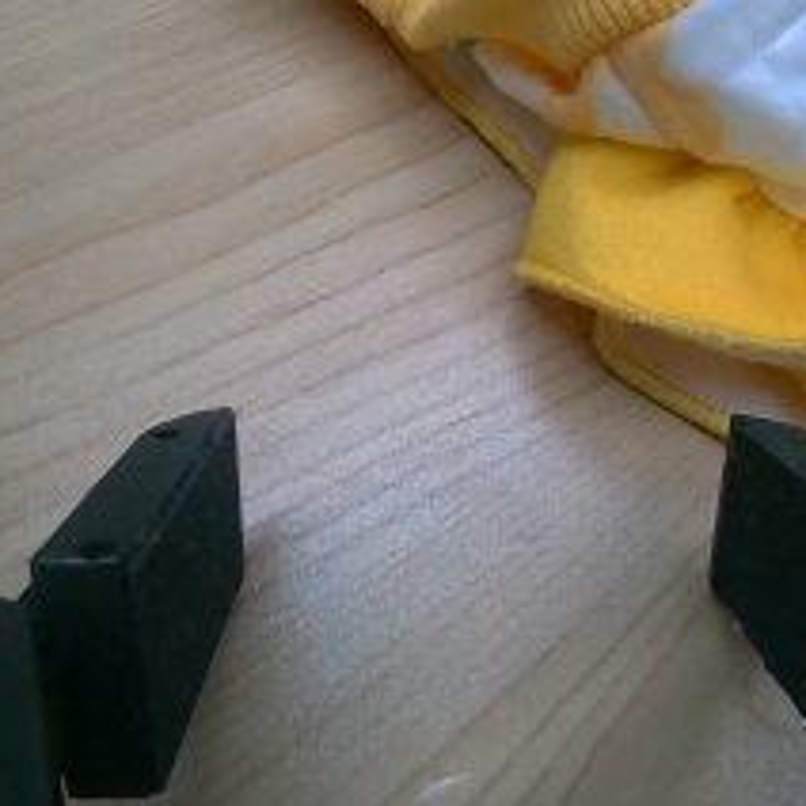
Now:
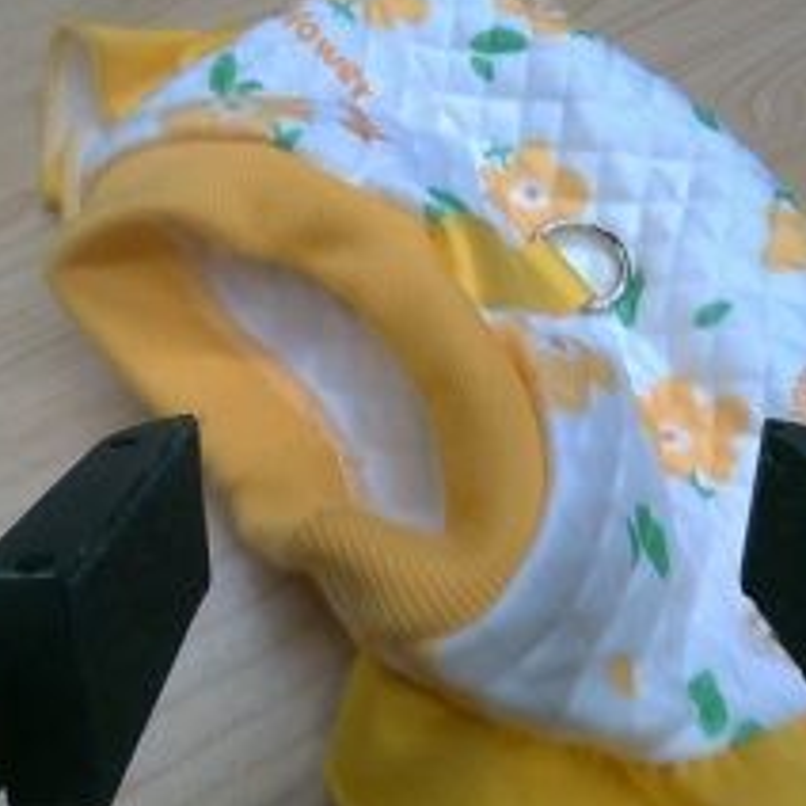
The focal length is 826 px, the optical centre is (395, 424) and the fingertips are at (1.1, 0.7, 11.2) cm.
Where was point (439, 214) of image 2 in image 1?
out of view
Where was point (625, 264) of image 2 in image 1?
out of view
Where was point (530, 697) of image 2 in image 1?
[781, 91]
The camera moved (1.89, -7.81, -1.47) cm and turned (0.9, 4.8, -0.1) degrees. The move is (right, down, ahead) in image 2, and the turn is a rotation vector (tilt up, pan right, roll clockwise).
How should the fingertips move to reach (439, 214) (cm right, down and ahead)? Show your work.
Match in image 1: out of view, so can't triangulate
Depth by eye ≈ 15.3 cm
Right of the camera = (x - centre x) · depth / focal length = (439 - 395) · 15.3 / 826 = 0.8 cm
Down from the camera = (y - centre y) · depth / focal length = (214 - 424) · 15.3 / 826 = -3.9 cm
From the fingertips = (right, down, depth) - fingertips = (0.8, -3.9, 15.3) - (1.1, 0.7, 11.2) = (-0.3, -4.6, 4.1) cm
Between the fingers? no
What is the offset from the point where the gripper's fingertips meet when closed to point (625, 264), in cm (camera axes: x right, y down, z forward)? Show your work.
Match in image 1: out of view, so can't triangulate
Depth by eye ≈ 18.7 cm
Right of the camera = (x - centre x) · depth / focal length = (625 - 395) · 18.7 / 826 = 5.2 cm
Down from the camera = (y - centre y) · depth / focal length = (264 - 424) · 18.7 / 826 = -3.6 cm
From the fingertips = (right, down, depth) - fingertips = (5.2, -3.6, 18.7) - (1.1, 0.7, 11.2) = (4.1, -4.3, 7.5) cm
Between the fingers? no
